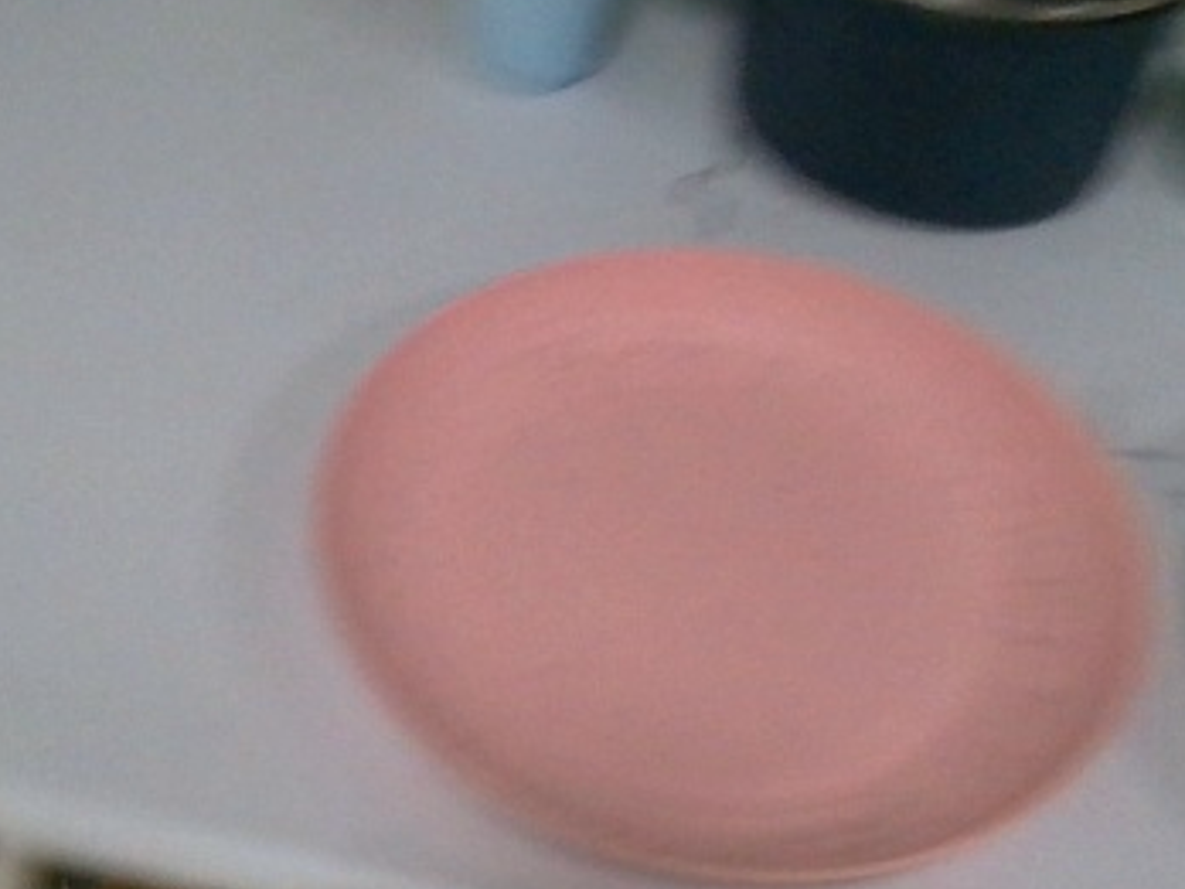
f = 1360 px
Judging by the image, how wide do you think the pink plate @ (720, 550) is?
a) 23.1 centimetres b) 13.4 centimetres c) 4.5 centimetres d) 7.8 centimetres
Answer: a
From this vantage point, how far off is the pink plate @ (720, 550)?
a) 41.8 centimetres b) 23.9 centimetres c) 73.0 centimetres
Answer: a
